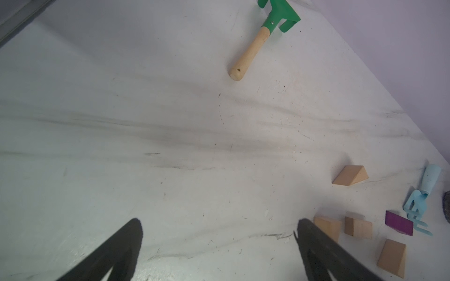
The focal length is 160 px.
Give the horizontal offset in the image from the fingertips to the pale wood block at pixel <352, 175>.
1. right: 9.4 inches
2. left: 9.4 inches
1
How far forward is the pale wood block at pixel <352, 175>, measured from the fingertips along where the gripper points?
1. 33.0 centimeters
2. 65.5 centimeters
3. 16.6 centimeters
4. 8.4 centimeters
3
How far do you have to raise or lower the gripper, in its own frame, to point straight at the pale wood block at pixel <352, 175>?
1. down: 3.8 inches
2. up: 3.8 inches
1
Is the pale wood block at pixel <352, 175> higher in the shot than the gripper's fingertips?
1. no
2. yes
2
